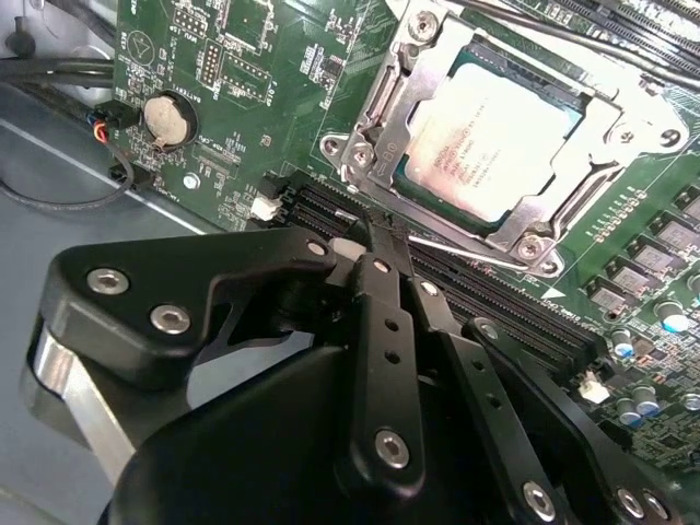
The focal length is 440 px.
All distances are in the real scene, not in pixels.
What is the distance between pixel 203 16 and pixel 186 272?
4.64 inches

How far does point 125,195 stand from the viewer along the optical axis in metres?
0.20

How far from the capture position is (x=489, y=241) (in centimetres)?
15.8

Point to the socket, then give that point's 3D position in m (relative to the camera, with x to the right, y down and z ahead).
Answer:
(356, 153), at (0.003, -0.039, 0.158)

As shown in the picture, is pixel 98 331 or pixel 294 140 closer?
pixel 98 331

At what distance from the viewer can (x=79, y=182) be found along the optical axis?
19.1 centimetres

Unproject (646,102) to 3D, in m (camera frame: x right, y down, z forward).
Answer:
(0.088, -0.047, 0.126)

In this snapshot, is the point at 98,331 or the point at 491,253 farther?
the point at 491,253

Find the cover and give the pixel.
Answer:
(407, 93)

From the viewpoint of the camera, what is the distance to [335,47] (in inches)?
5.75

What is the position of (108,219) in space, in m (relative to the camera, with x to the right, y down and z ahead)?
(-0.101, -0.017, 0.183)

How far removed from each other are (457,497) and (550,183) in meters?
0.11

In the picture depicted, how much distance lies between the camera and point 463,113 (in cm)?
13.7

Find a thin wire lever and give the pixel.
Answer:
(481, 257)

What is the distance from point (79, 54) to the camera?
0.20m

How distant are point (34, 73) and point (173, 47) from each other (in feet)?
0.28

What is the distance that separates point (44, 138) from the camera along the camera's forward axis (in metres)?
0.20

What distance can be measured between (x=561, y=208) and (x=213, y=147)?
136 millimetres

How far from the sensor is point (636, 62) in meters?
0.12

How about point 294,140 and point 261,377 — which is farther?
point 294,140
